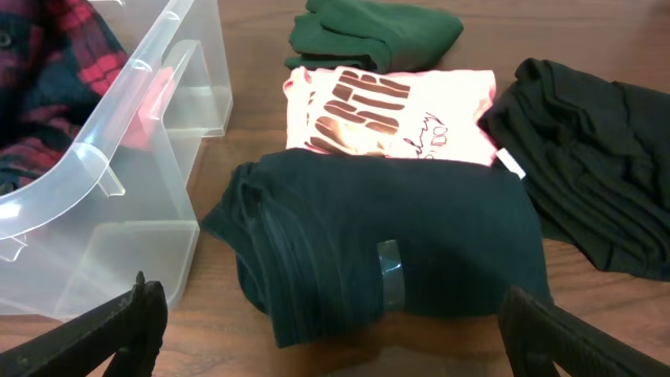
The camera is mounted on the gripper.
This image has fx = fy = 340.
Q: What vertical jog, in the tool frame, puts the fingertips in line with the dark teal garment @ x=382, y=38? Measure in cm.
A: up 6.7 centimeters
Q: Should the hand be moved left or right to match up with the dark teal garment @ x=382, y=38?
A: right
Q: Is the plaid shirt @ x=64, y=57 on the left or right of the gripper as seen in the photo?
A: left
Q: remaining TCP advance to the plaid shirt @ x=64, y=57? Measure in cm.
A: ~22.4 centimeters
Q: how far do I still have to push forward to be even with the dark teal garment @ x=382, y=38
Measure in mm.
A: ~266 millimeters
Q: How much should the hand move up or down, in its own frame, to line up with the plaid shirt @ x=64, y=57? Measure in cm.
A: up 5.4 centimeters
